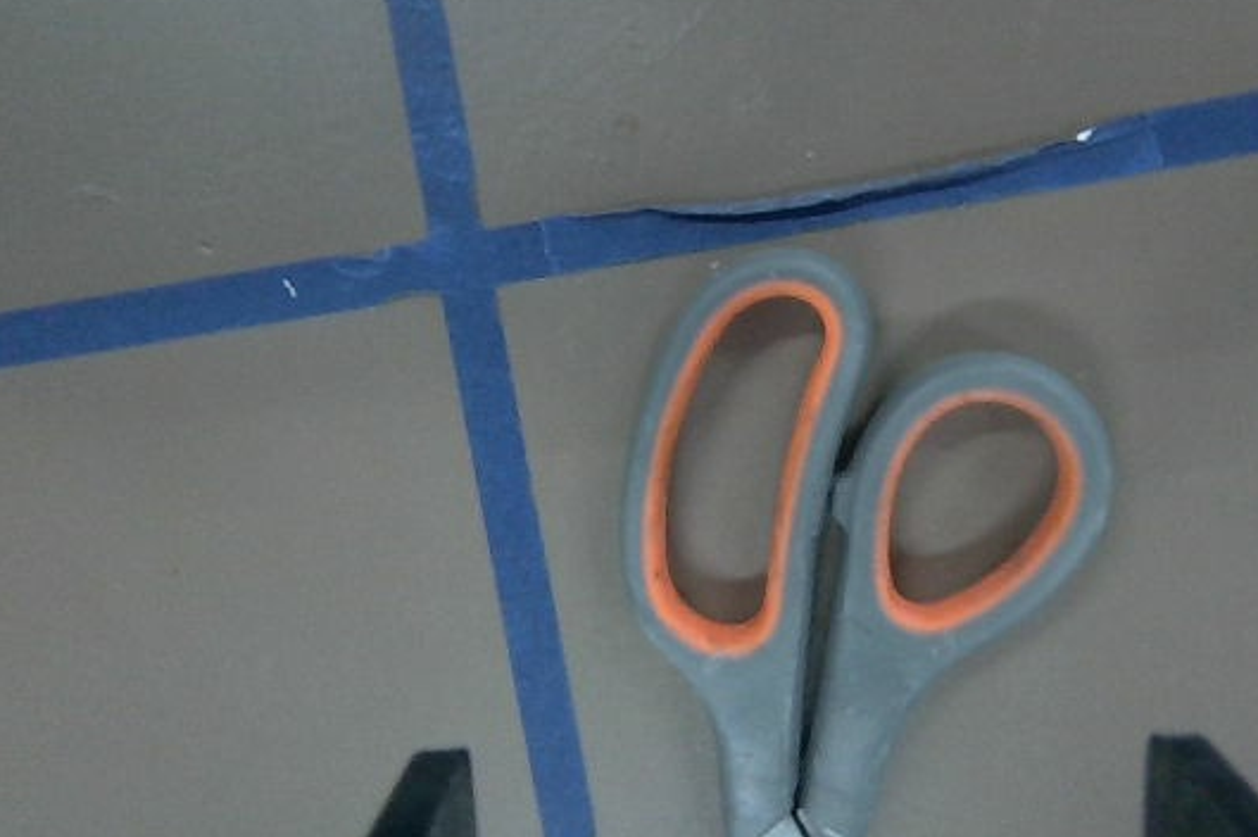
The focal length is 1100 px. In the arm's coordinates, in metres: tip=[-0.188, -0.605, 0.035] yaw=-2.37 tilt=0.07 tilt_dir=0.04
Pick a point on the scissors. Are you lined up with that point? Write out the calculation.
Scissors: at (850, 579)
Going straight down, the gripper lands at: (801, 695)
Offset right in the picture ≈ 0.009 m
Offset up in the picture ≈ 0.021 m
Picture right, in the arm's axes = (cos(yaw), sin(yaw)) = (cos(-2.37), sin(-2.37)) = (-0.717, -0.697)
Picture up, in the arm's axes = (-sin(yaw), cos(yaw)) = (0.697, -0.717)
Move = offset right × picture right + offset up × picture up = 0.009 × (-0.717, -0.697) + 0.021 × (0.697, -0.717) = (0.008, -0.021) m
New position = tip + move = (-0.188, -0.605) + (0.008, -0.021) = (-0.180, -0.626) m
Distance to move = √(0.008² + (-0.021)²) = 0.022 m
Lined up (within 0.02 m)? 0.022 ≥ 0.02, so no
